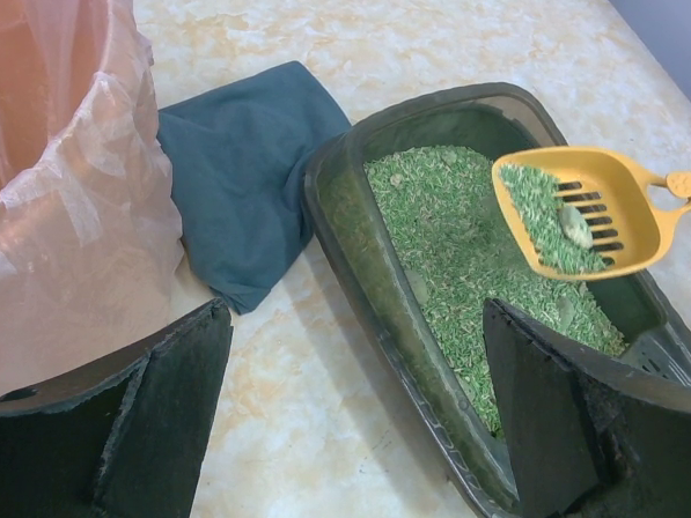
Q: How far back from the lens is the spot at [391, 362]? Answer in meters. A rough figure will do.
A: 0.32m.
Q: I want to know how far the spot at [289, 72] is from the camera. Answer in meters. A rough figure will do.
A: 0.47m.
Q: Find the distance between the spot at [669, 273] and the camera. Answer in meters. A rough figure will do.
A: 0.51m.
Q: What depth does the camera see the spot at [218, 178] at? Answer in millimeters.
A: 372mm.
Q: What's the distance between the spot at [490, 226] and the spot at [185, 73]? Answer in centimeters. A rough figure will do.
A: 35cm.
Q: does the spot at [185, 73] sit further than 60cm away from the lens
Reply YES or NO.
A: NO.
